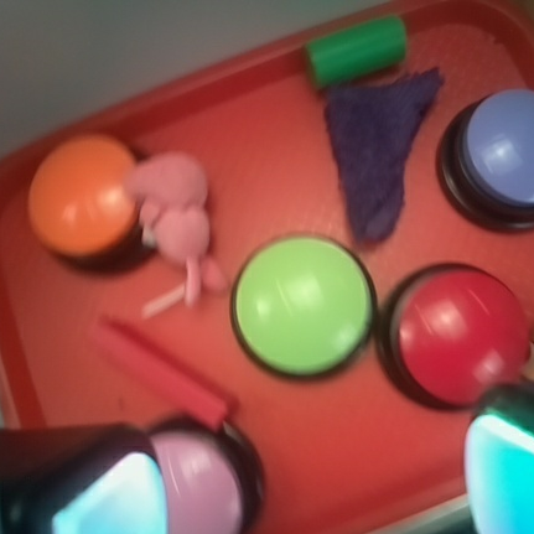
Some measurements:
[request] Teleop here, how wide is the green cylinder at pixel (x=356, y=48) so I can set the jaws? In centimetres, please.
[reply] 3.0 centimetres.
[request] Depth estimate for the red tray at pixel (x=280, y=148), please. In centimetres, please.
[reply] 27.0 centimetres.
[request] What's the camera depth reading for the purple button at pixel (x=518, y=150)? In centimetres, please.
[reply] 22.9 centimetres.
[request] Find the depth of the green cylinder at pixel (x=356, y=48). In centimetres, please.
[reply] 24.9 centimetres.
